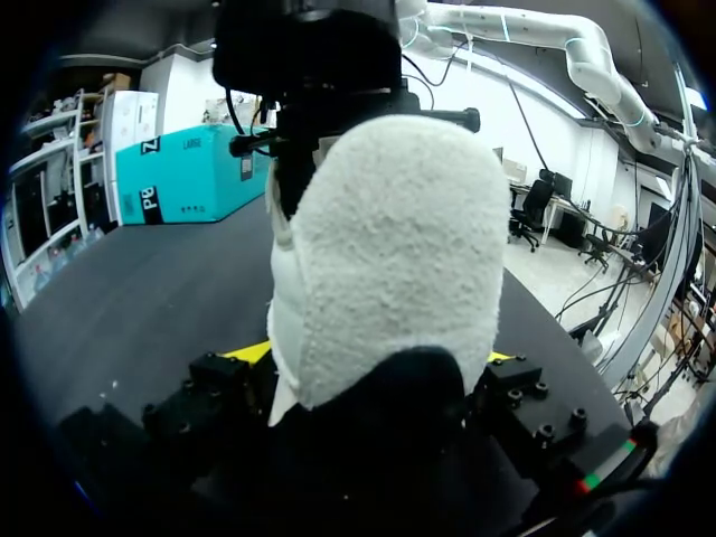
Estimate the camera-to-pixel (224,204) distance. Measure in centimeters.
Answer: Approximately 33.1 centimeters
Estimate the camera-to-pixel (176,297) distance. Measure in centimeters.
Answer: Approximately 15.3 centimeters
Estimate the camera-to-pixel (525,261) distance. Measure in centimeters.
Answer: Approximately 216.4 centimeters
